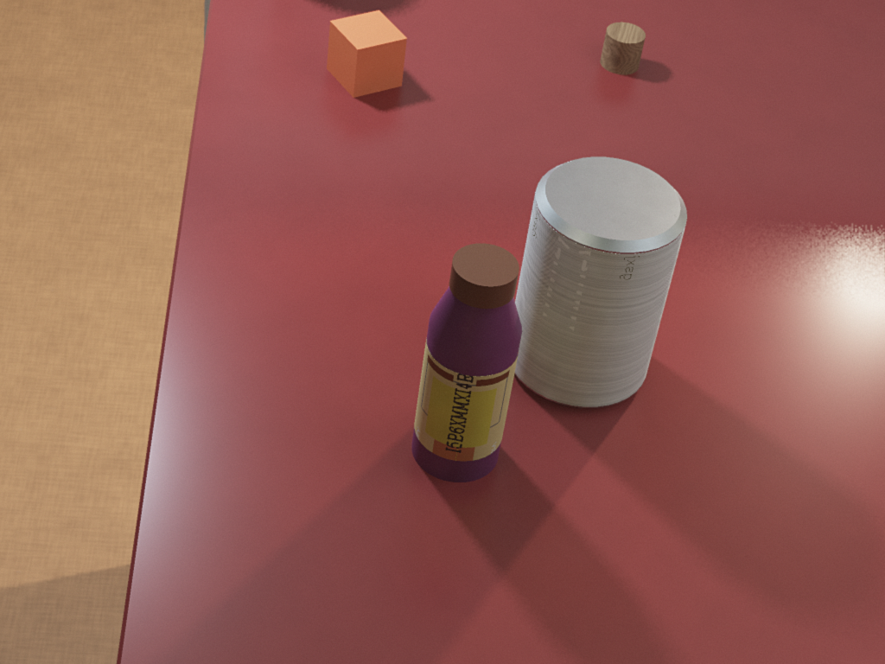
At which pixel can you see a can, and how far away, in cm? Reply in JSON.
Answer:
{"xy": [595, 279], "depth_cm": 78.5}

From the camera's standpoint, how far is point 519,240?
37.15 inches

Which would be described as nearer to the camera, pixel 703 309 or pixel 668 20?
pixel 703 309

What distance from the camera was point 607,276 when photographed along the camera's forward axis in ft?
2.568

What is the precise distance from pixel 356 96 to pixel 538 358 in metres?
0.278

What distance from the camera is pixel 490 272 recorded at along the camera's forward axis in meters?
0.731

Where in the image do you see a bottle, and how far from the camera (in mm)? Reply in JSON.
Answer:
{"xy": [468, 367], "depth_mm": 747}

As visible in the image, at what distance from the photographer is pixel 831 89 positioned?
3.617 feet

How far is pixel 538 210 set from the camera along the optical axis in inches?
31.19

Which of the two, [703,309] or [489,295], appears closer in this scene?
[489,295]

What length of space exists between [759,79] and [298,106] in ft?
1.022

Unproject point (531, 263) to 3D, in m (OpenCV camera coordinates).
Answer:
(0.043, -0.034, 0.810)

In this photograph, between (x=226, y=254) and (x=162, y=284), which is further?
(x=162, y=284)

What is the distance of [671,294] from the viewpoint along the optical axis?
0.923 m

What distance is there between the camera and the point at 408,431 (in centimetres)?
82.0

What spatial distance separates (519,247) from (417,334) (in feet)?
0.324

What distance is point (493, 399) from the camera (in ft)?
2.510

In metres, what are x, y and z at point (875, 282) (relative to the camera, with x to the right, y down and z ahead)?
(0.248, -0.029, 0.951)

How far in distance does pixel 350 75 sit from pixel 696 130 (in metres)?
0.221
